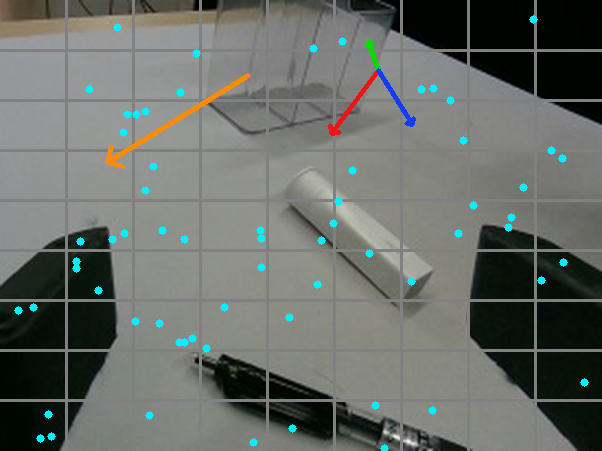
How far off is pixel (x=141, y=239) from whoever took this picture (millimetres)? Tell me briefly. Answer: Somewhere near 232 millimetres.
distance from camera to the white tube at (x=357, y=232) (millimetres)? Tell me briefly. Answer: 246 millimetres.
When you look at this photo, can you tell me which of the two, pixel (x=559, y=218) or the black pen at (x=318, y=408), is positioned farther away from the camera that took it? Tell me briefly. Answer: Pixel (x=559, y=218), I'd say.
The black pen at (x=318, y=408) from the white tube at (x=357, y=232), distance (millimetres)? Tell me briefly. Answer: Close to 96 millimetres.
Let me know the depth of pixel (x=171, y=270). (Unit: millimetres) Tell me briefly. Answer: 222 millimetres.
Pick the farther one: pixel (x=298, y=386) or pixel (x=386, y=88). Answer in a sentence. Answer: Pixel (x=386, y=88), it's more distant.
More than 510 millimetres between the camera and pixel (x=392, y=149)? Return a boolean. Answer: False
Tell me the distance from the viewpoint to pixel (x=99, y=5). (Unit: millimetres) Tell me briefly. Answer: Looks like 2037 millimetres.
